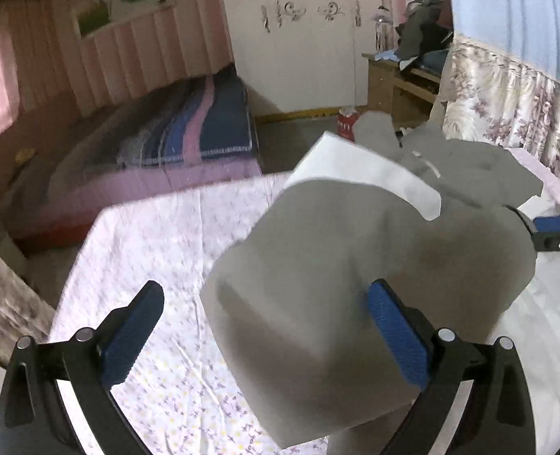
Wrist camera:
How far is pixel x=275, y=188 from me, looking through this camera (cm)? 35
Point to the pale floral sheet. x=151, y=245
